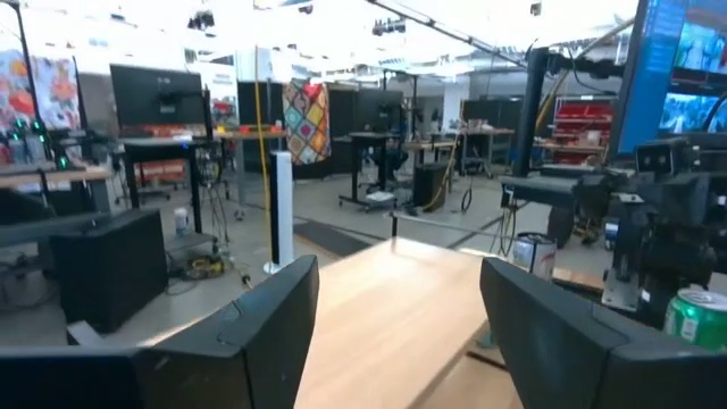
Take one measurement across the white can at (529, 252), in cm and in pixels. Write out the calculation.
Real span ≈ 6.2 cm
Opposite edges: (514, 249), (555, 259)
Apparent span = sqrt((555 - 514)^2 + (259 - 249)^2) = 42 px
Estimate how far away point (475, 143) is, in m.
5.662
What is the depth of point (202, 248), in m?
3.232
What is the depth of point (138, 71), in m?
2.498
